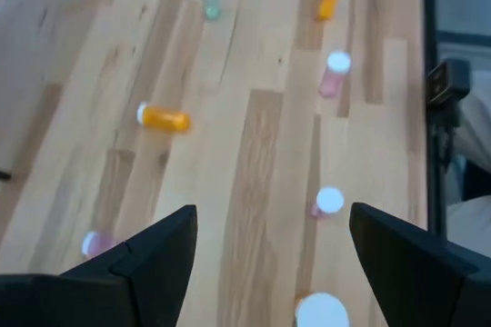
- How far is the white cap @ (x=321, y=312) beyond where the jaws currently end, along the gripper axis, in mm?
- Around 107 millimetres to go.
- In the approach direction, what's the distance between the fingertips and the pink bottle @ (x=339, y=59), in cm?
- 27.2 centimetres forward.
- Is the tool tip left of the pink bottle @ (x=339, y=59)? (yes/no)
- yes
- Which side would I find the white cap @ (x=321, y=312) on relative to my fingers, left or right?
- The answer is right.
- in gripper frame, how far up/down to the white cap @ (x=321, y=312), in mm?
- Move the gripper 158 millimetres down.
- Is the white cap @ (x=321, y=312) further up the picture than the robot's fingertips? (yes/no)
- No.
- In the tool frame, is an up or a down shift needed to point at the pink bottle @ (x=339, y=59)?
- Go up.
